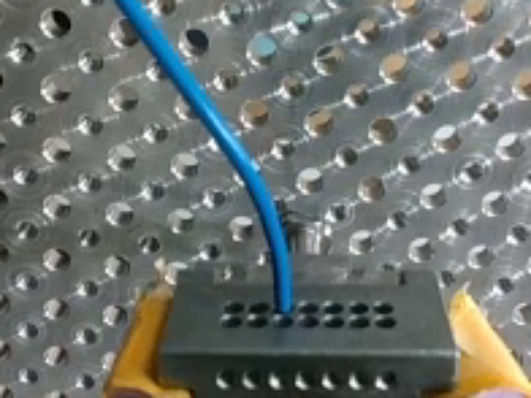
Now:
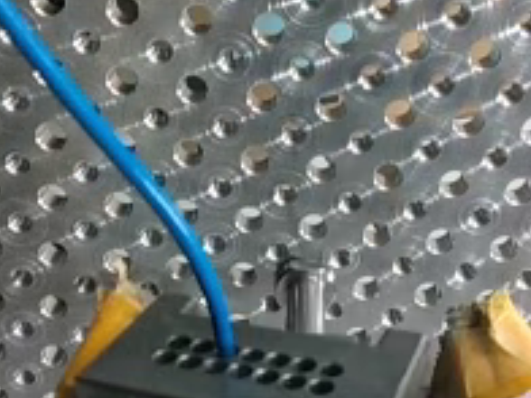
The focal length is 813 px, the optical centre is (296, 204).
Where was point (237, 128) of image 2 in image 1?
[236, 81]
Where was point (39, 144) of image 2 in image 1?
[44, 96]
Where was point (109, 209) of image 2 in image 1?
[112, 163]
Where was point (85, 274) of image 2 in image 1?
[88, 228]
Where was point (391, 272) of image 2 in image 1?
[385, 226]
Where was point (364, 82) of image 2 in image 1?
[360, 36]
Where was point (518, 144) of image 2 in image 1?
[510, 100]
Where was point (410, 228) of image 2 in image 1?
[404, 182]
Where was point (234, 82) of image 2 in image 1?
[234, 35]
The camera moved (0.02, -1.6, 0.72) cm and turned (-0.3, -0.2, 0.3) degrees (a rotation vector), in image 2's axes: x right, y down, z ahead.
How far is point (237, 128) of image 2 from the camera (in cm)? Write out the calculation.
Same point in image 1: (236, 81)
Lens distortion: small
Without the rotation = (236, 81) rotated by (0.3, 0.2, -0.3) degrees = (238, 77)
Shift in y = 77 - 128 = -51 px
Pixels from centre = 77 - 204 = -127 px
Depth = (focal length * move down - pixels from centre * move ahead) / shift = (813 * (-1.6) - (-127) * 0.72) / (-51) = (-1300.8 - (-91.44)) / (-51) = -1209.36 / (-51) = 23.7 cm
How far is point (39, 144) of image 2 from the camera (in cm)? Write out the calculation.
Same point in image 1: (44, 96)
Lens distortion: small
Without the rotation = (44, 96) rotated by (0.3, 0.2, -0.3) degrees = (46, 93)
Shift in y = 93 - 144 = -51 px
Pixels from centre = 93 - 204 = -111 px
Depth = (focal length * move down - pixels from centre * move ahead) / shift = (813 * (-1.6) - (-111) * 0.72) / (-51) = (-1300.8 - (-79.92)) / (-51) = -1220.88 / (-51) = 23.9 cm
